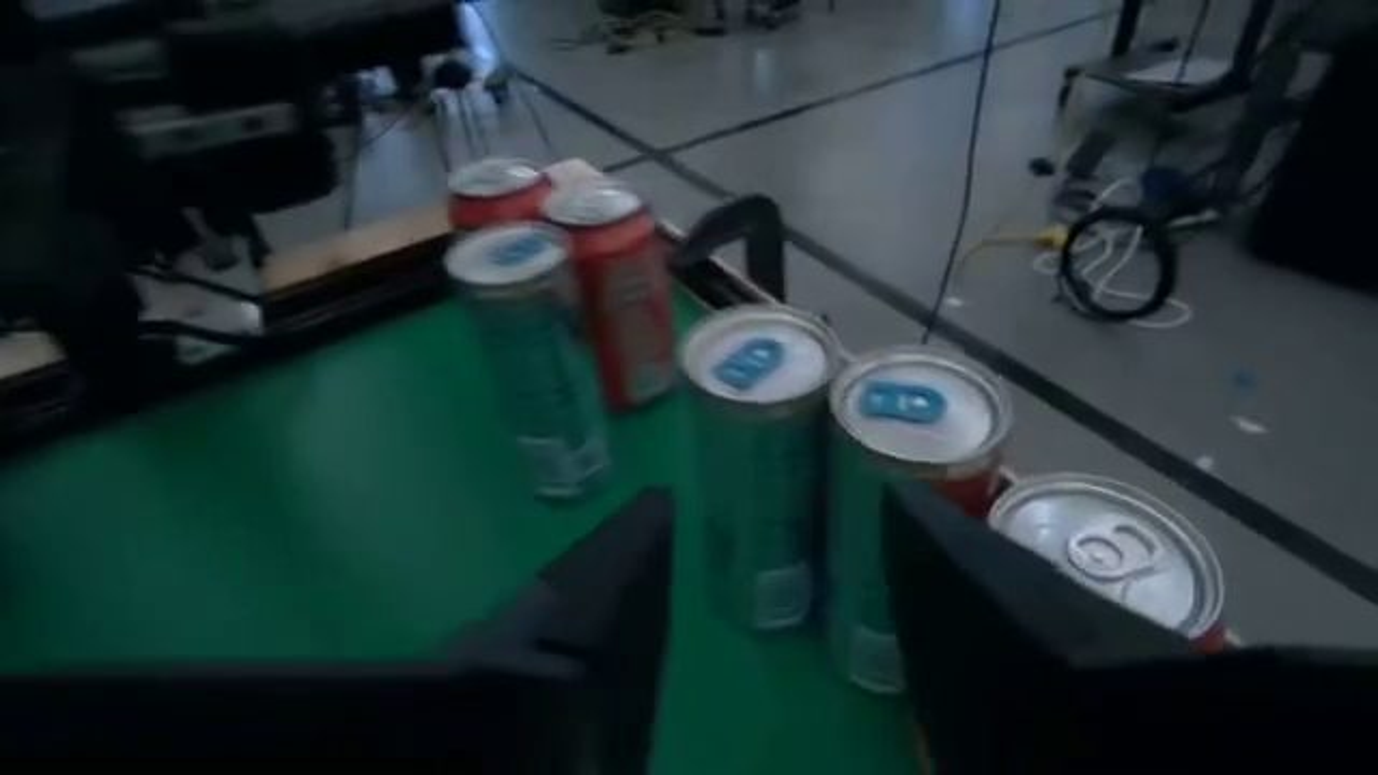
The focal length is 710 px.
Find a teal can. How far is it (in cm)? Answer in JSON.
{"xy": [916, 401], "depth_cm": 21.1}
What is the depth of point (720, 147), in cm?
297.3
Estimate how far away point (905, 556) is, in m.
0.093
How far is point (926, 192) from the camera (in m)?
2.485
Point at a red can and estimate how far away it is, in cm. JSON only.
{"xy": [595, 207], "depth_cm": 36.1}
